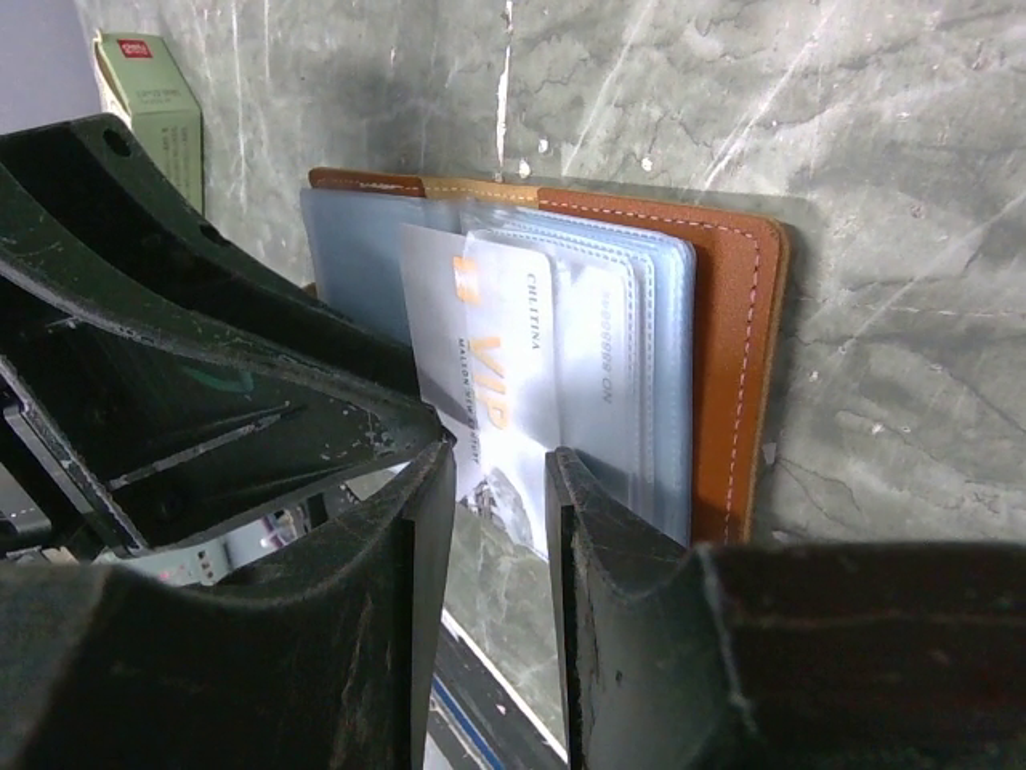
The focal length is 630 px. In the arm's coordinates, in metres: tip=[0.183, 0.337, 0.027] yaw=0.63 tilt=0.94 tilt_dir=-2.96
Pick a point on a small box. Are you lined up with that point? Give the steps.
Small box: pixel (145, 89)
Spot straight below the gripper: (533, 441)
Error right in the picture ≈ -0.278 m
Error up in the picture ≈ 0.059 m
Picture right, in the arm's axes = (cos(yaw), sin(yaw)) = (cos(0.63), sin(0.63)) = (0.808, 0.589)
Picture up, in the arm's axes = (-sin(yaw), cos(yaw)) = (-0.589, 0.808)
Move = error right × picture right + error up × picture up = -0.278 × (0.808, 0.589) + 0.059 × (-0.589, 0.808) = (-0.259, -0.116) m
Goal = tip + move = (0.183, 0.337) + (-0.259, -0.116) = (-0.076, 0.221) m
Distance to move = √((-0.259)² + (-0.116)²) = 0.284 m
Lined up (within 0.02 m)? 0.284 ≥ 0.02, so no
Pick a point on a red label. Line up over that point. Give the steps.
Red label: pixel (133, 48)
Spot straight below the gripper: (533, 441)
Error right in the picture ≈ -0.299 m
Error up in the picture ≈ 0.076 m
Picture right, in the arm's axes = (cos(yaw), sin(yaw)) = (cos(0.63), sin(0.63)) = (0.808, 0.589)
Picture up, in the arm's axes = (-sin(yaw), cos(yaw)) = (-0.589, 0.808)
Move = error right × picture right + error up × picture up = -0.299 × (0.808, 0.589) + 0.076 × (-0.589, 0.808) = (-0.286, -0.115) m
Goal = tip + move = (0.183, 0.337) + (-0.286, -0.115) = (-0.103, 0.222) m
Distance to move = √((-0.286)² + (-0.115)²) = 0.308 m
Already lined up (within 0.02 m)? 0.308 ≥ 0.02, so no
